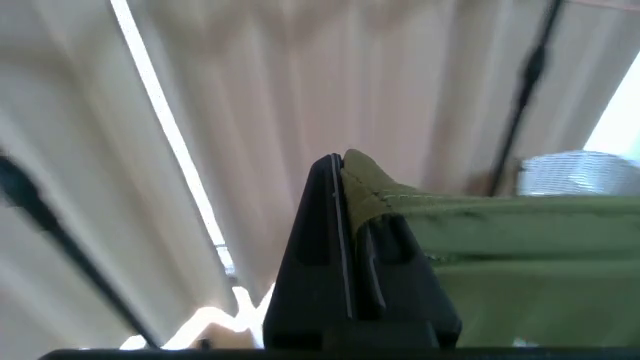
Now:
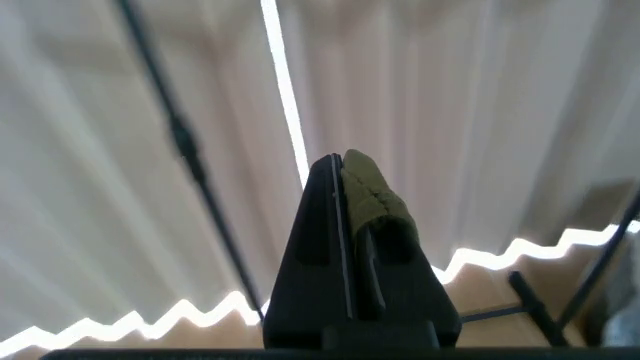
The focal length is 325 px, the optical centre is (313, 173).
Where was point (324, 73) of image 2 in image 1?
[203, 90]
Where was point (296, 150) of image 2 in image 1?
[183, 167]
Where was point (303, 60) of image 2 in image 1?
[176, 78]
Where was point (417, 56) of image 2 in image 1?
[298, 69]
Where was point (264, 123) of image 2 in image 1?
[144, 144]
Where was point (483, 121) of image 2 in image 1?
[369, 127]
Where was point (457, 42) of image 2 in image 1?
[332, 56]
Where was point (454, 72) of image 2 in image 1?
[333, 84]
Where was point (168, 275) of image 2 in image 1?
[55, 319]
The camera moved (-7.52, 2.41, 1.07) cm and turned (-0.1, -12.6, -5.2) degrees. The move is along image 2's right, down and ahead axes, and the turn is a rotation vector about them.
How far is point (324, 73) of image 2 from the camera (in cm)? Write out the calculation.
In image 1: (203, 90)
Lens distortion: small
With the camera's turn undone = (203, 90) rotated by (0.1, 12.6, 5.2) degrees = (286, 87)
Parallax in x = 286 - 324 = -38 px
Pixels from centre = 286 - 313 = -27 px
Depth = (focal length * move right - pixels from centre * move ahead) / parallax = (325 * (-7.52) - (-27) * 1.07) / (-38) = (-2444 - (-28.89)) / (-38) = -2415.11 / (-38) = 63.6 cm
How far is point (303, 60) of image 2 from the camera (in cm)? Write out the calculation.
In image 1: (176, 78)
Lens distortion: small
With the camera's turn undone = (176, 78) rotated by (0.1, 12.6, 5.2) degrees = (262, 75)
Parallax in x = 262 - 303 = -41 px
Pixels from centre = 262 - 313 = -51 px
Depth = (focal length * move right - pixels from centre * move ahead) / parallax = (325 * (-7.52) - (-51) * 1.07) / (-41) = (-2444 - (-54.57)) / (-41) = -2389.43 / (-41) = 58.3 cm
